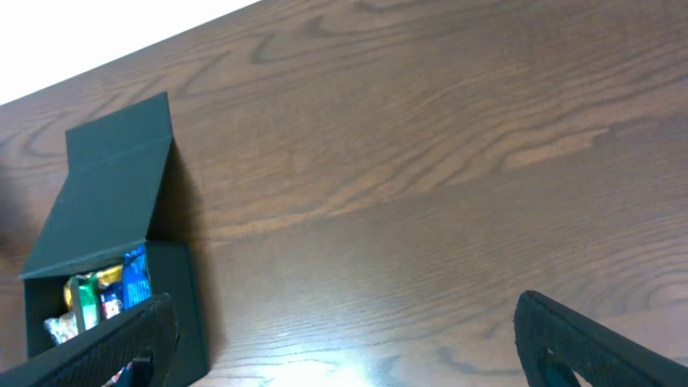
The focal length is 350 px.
ok so point (x=341, y=354) and point (x=38, y=19), which one is further away from the camera in this shot
Return JSON.
Answer: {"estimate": "point (x=38, y=19)"}
Is point (x=358, y=175) or point (x=558, y=321) the nearer one? Return JSON.
Answer: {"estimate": "point (x=558, y=321)"}
Measure point (x=450, y=165) to point (x=685, y=276), straight line. Use m. Return JSON.
Answer: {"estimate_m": 0.260}
What is the Euclidean distance between point (x=341, y=354) and point (x=38, y=19)? Use m. Return JSON.
Answer: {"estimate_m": 0.650}
Checking: how far is point (x=639, y=86) from my camera right now? Use m. Return JSON.
Answer: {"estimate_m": 0.392}
How far is point (x=450, y=165) from me, looking through this camera? Use m. Return JSON.
Answer: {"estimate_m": 0.428}
